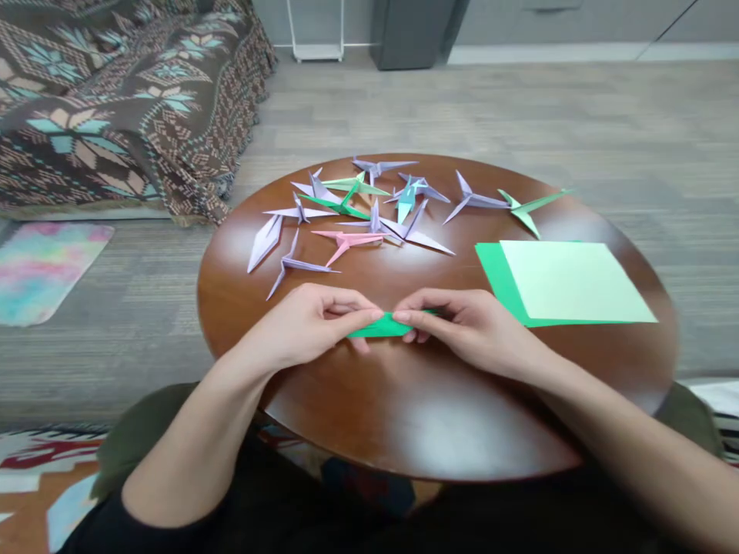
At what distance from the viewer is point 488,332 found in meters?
0.196

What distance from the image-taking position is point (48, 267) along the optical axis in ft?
2.923

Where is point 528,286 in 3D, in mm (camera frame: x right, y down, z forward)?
(194, 17, 330)

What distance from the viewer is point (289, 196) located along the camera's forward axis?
413 mm

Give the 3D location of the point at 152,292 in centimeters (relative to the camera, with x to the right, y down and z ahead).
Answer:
(-87.2, 8.5, 86.9)

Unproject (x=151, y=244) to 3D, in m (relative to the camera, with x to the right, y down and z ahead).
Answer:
(-1.025, -0.205, 1.018)

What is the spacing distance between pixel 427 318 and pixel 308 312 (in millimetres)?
101

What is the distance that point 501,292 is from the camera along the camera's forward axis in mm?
326

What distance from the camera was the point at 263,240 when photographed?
0.322m

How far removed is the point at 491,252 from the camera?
358mm

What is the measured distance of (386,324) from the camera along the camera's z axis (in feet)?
0.719

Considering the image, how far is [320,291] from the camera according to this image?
0.196 m

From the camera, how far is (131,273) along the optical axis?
0.906m

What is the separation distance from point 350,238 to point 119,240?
140.8 cm

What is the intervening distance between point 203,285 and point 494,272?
1.236 feet

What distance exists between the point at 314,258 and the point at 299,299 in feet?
0.610
